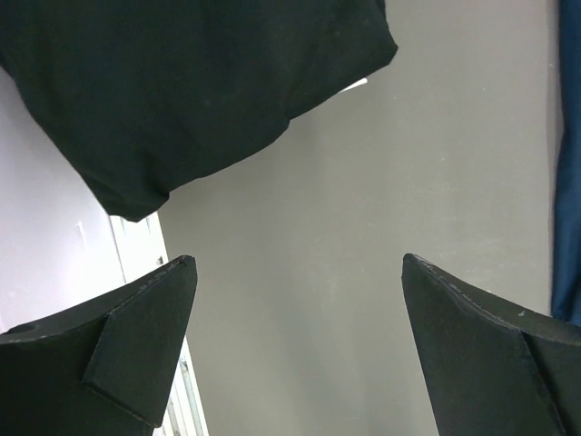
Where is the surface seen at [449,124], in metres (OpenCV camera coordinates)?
(0.147, -0.089, 0.334)

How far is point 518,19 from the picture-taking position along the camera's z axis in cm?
31.9

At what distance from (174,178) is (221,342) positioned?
0.189 meters

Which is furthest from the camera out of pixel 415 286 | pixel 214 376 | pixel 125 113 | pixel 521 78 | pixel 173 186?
pixel 214 376

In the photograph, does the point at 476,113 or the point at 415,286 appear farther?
the point at 476,113

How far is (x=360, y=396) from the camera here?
1.263 ft

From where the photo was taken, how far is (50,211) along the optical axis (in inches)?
11.83

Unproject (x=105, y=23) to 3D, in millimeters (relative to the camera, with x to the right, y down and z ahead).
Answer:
(-116, -120, 215)

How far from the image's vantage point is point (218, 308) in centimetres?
36.0

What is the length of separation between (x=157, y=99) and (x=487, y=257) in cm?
33.6

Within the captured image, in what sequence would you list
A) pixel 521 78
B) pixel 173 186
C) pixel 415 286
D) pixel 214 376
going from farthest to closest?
pixel 214 376
pixel 521 78
pixel 173 186
pixel 415 286

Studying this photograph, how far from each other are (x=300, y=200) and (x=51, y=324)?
27.4cm

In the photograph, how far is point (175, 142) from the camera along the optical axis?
9.66 inches

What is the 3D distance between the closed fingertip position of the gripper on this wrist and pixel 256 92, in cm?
14.3

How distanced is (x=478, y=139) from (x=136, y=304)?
1.118ft

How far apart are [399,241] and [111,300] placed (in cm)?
30.0

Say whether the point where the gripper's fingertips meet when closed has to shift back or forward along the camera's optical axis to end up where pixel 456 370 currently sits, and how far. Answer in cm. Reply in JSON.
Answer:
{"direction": "back", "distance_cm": 5.2}

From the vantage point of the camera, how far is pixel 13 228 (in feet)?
0.853

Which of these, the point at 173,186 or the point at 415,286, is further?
the point at 173,186

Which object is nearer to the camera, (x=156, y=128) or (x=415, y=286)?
(x=415, y=286)

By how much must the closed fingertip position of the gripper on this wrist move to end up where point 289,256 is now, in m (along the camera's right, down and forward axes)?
(-0.007, 0.018, 0.203)

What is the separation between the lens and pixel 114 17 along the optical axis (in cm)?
21.5

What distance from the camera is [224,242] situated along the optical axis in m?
0.347

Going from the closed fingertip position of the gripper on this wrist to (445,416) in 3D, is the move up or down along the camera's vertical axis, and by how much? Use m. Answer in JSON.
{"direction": "down", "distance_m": 0.040}

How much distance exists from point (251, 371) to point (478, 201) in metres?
0.291

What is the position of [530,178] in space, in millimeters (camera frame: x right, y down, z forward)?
(232, -40, 346)

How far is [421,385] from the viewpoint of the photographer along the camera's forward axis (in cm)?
38.5
